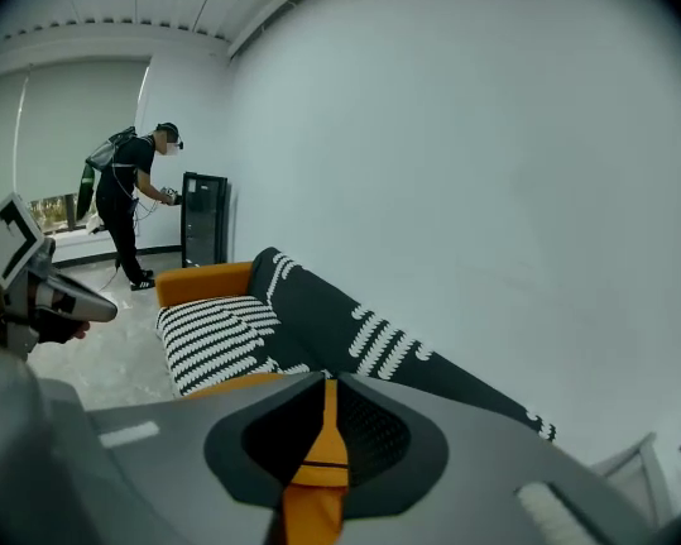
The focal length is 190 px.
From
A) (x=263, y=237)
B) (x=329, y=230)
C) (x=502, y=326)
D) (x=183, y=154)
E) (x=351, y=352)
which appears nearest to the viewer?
(x=502, y=326)

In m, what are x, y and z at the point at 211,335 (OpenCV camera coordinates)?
(-0.560, 0.271, 0.709)

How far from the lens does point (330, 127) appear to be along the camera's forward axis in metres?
0.76

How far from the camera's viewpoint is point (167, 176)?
1682 millimetres

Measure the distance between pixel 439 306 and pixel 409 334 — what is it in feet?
0.46

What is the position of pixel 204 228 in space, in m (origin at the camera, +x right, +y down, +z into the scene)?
(-1.213, -0.410, 1.477)

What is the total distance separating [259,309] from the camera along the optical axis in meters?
1.01

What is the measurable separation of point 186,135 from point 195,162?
354 millimetres

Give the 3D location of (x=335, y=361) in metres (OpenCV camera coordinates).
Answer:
(-0.018, 0.344, 0.701)

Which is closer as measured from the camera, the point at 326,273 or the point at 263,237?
the point at 326,273

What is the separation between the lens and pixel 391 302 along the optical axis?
26.29 inches

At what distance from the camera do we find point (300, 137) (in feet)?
2.96

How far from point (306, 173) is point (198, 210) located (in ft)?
3.87

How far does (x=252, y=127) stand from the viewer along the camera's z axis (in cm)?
127.7

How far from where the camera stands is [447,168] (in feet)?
1.60

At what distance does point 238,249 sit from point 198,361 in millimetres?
1239

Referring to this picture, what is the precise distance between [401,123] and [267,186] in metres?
0.93

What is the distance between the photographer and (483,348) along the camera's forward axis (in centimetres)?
46.6

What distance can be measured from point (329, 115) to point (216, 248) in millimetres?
1451

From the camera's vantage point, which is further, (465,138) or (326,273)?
(326,273)

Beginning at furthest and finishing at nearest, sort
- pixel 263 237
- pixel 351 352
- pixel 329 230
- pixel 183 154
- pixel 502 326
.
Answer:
pixel 183 154 → pixel 263 237 → pixel 329 230 → pixel 351 352 → pixel 502 326

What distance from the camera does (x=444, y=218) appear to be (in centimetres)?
51.9

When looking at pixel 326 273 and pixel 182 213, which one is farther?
pixel 182 213
